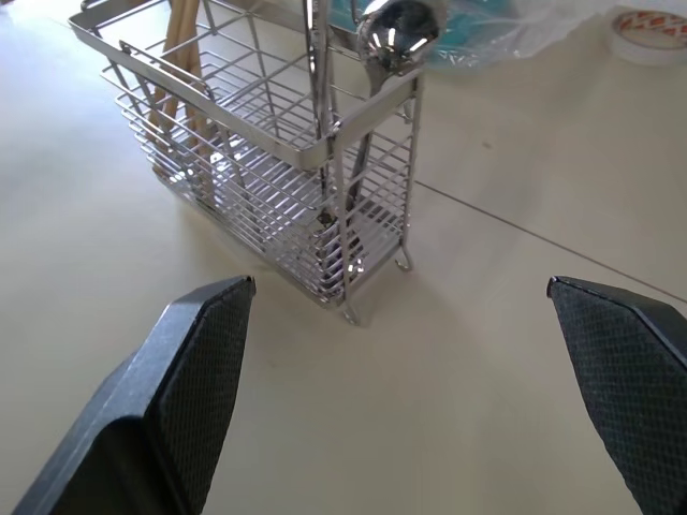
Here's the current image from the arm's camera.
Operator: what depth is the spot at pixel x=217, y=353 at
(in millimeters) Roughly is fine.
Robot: That's 78 millimetres.
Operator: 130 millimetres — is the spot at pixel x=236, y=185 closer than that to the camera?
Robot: nope
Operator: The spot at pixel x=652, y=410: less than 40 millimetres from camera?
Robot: nope
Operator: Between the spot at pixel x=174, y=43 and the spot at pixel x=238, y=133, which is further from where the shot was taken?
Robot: I'd go with the spot at pixel x=174, y=43.
